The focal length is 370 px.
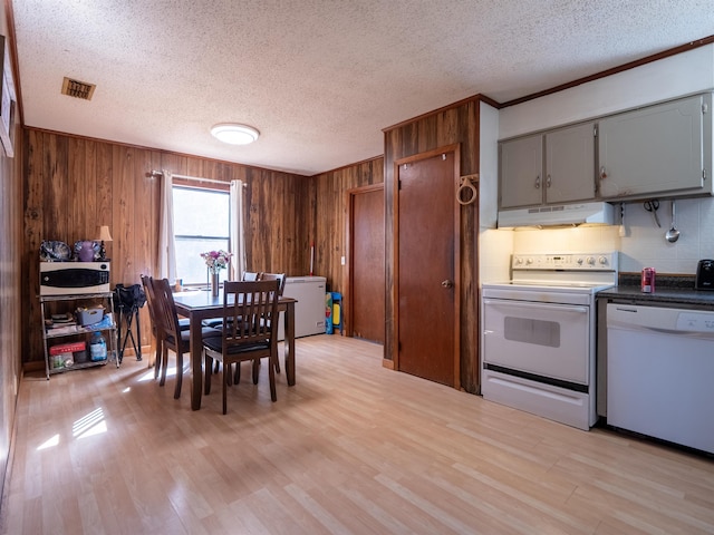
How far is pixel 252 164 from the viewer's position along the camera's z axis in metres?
5.29

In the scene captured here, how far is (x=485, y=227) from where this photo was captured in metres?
3.08

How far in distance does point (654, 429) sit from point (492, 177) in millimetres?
2088

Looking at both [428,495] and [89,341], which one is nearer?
[428,495]

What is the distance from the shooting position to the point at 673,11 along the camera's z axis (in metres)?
2.02

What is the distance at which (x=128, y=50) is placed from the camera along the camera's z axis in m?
2.40

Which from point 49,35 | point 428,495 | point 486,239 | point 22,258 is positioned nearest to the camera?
point 428,495

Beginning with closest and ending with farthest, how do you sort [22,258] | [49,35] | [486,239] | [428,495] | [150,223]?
[428,495]
[49,35]
[486,239]
[22,258]
[150,223]

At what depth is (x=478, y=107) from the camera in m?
3.04

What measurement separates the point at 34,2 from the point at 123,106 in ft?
4.41

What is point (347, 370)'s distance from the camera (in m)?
3.72

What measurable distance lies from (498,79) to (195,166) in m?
3.79

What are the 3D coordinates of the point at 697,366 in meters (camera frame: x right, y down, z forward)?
(1.90, 0.55, 2.05)

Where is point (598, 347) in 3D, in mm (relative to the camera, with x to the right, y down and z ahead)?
(1610, 532, 2441)

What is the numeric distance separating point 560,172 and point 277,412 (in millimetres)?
2835

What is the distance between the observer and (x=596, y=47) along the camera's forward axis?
237 cm

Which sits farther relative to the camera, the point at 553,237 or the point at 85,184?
the point at 85,184

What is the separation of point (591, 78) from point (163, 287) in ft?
12.0

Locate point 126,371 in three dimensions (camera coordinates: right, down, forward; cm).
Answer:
(-233, 106, 371)

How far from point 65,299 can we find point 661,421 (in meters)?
4.89

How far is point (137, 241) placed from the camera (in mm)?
4348

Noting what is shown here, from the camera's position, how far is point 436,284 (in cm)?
335
